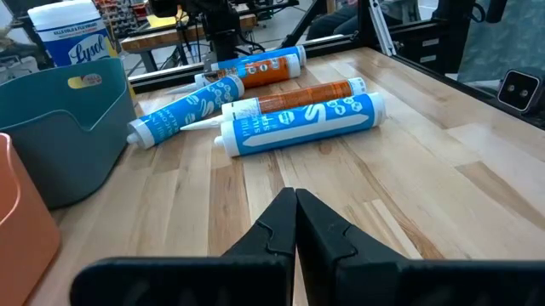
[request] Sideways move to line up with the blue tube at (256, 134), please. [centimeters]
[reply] Left by 3.4 cm.
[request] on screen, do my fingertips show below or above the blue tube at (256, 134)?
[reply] Below.
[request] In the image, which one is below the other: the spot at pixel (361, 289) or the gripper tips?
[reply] The spot at pixel (361, 289).
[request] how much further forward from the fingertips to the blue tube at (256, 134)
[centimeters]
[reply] Approx. 24.3 cm.
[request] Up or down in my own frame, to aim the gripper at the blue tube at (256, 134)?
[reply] Down.
